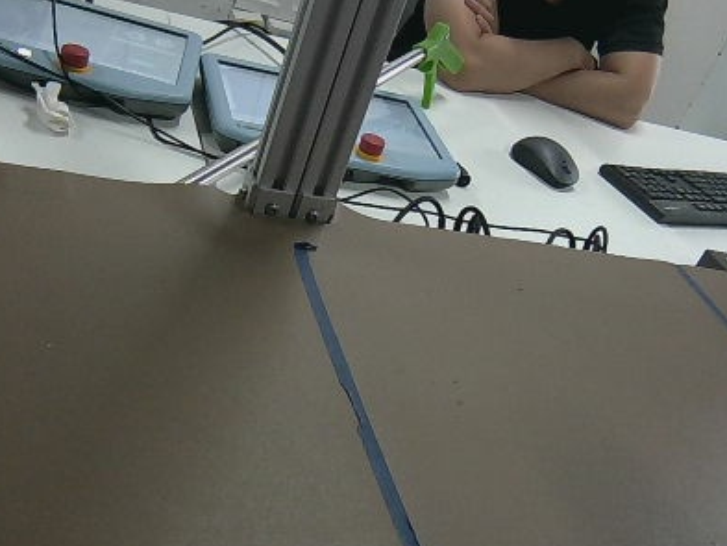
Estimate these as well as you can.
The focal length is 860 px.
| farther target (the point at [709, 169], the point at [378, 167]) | point at [709, 169] |
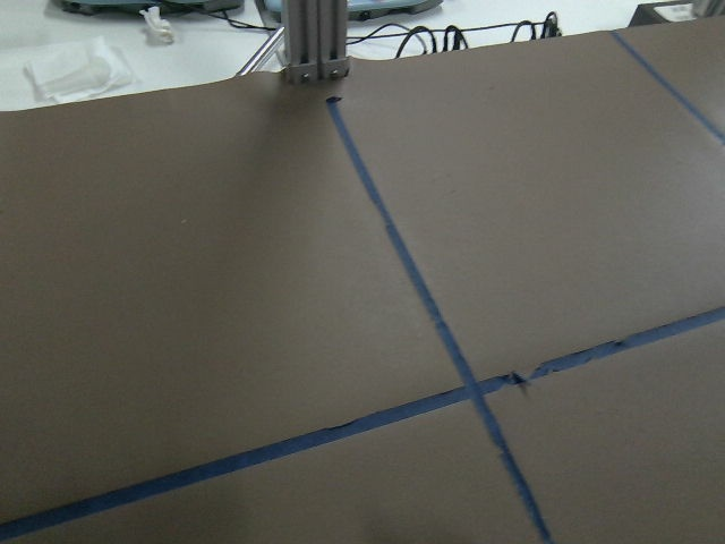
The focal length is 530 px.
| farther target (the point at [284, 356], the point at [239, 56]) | point at [239, 56] |
